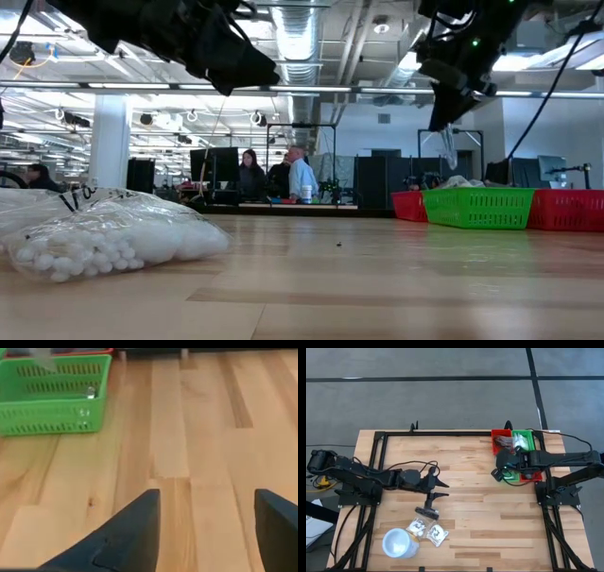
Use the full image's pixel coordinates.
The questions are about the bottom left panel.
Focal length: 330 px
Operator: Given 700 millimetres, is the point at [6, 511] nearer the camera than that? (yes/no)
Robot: Yes
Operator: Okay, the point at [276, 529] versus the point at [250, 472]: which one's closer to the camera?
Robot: The point at [276, 529]
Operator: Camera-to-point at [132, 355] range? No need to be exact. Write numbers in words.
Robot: Five hundred fifty-nine millimetres
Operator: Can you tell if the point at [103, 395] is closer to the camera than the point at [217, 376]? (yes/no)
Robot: Yes
